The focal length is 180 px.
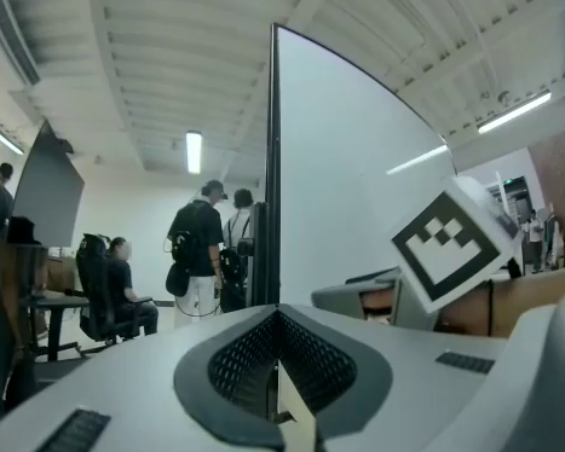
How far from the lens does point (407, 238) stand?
0.347 ft

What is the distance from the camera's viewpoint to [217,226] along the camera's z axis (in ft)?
4.990

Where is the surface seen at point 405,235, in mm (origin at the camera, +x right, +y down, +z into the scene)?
(81, 7, 107)

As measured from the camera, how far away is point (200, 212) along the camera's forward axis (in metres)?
1.459

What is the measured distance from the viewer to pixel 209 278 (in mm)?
1437

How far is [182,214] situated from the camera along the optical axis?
4.796 feet

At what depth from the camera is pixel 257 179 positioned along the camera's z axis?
4188 mm

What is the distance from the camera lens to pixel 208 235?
144.9 cm

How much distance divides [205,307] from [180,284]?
0.274m

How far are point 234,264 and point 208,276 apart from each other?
23.4 cm

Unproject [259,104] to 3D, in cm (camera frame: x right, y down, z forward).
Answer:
(-30.5, -162.8, 213.6)

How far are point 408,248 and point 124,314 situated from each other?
190.4 cm

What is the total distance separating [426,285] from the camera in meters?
0.090

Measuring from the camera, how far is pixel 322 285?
0.984 feet

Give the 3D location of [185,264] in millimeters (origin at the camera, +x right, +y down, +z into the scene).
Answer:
(-784, 318, 1372)
